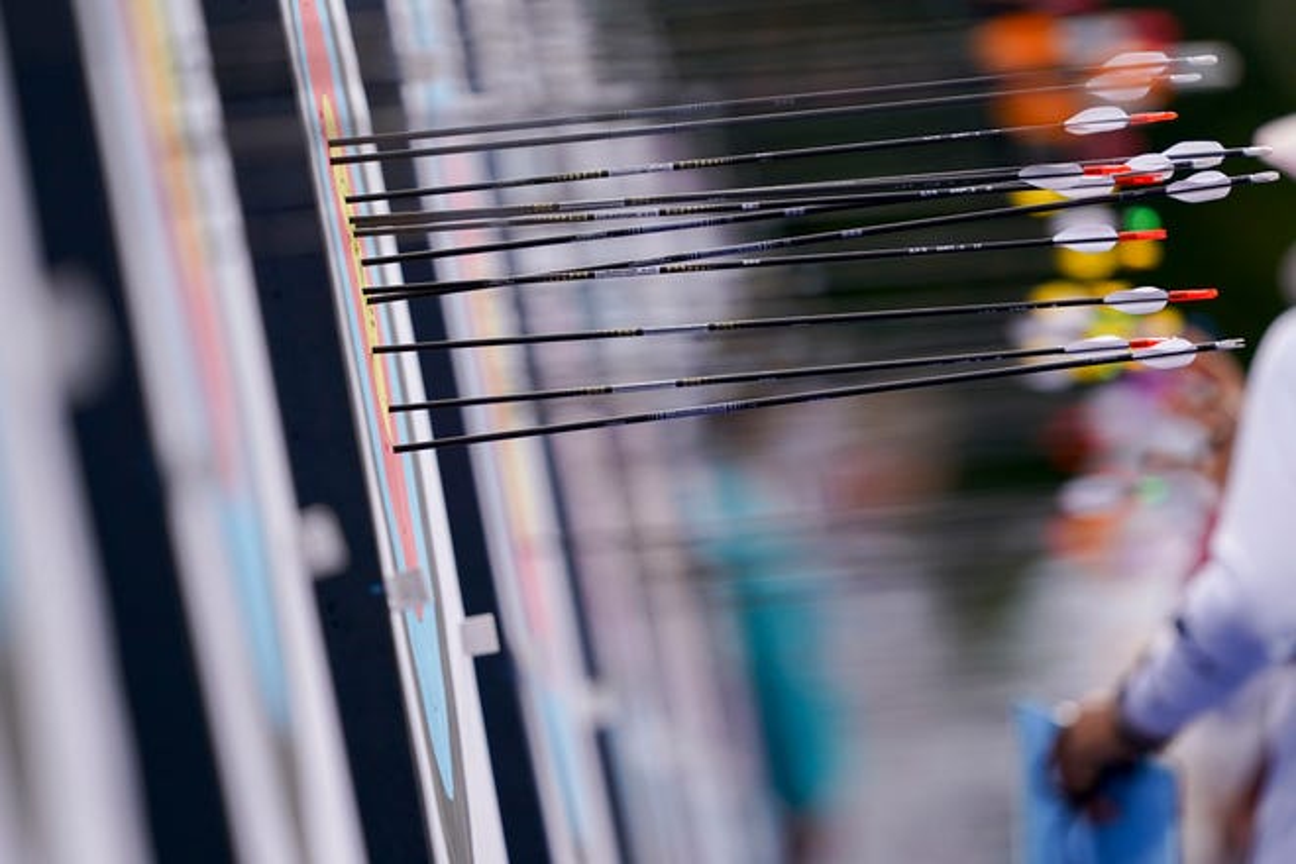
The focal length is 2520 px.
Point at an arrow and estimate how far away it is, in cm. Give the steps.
Pixel: (902, 181)
Edges: (352, 220), (1263, 150)
Apparent size = √((1263 − 352)² + (220 − 150)²) = 914 px
Physical size ≈ 66.1 cm
Distance from the camera = focal length × physical size ÷ apparent size = 2520 × 66.1 ÷ 914 = 182.2 cm
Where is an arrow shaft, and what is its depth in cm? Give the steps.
Pixel: (717, 105)
Edges: (334, 146), (1171, 57)
Apparent size = √((1171 − 334)² + (146 − 57)²) = 842 px
Physical size ≈ 62.9 cm
Distance from the camera = focal length × physical size ÷ apparent size = 2520 × 62.9 ÷ 842 = 188.3 cm
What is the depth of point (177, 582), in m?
1.769
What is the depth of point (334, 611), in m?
1.952
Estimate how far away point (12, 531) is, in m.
1.620
